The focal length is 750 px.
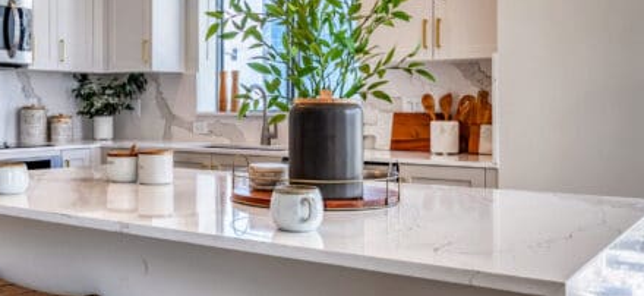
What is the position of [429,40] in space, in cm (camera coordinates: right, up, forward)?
(50, 51, 361)

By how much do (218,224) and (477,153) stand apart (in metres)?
2.55

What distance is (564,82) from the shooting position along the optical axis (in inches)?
117

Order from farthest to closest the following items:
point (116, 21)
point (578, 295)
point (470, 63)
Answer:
point (116, 21), point (470, 63), point (578, 295)

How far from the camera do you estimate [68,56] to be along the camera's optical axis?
4431 millimetres

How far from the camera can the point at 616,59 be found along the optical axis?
288 centimetres

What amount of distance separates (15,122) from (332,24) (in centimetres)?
344

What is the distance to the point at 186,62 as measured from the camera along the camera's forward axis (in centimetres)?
482

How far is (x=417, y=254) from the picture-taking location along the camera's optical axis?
3.75 feet

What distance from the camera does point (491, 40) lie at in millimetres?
3504

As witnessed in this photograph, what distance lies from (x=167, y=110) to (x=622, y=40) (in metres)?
2.98

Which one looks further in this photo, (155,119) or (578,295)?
(155,119)

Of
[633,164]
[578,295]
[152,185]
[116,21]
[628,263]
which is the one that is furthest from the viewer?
[116,21]

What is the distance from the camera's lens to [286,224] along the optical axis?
4.26 feet

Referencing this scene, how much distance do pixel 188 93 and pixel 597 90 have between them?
273 cm

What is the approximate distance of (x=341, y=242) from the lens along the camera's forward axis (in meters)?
1.22

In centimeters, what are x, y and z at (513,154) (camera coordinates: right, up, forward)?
(74, -2, 309)

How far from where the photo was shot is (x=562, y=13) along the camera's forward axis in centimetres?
297

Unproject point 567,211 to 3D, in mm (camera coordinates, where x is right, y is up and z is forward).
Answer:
(500, -129, 1649)

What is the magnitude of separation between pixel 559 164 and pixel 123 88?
9.91 ft

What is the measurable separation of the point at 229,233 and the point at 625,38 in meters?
2.10
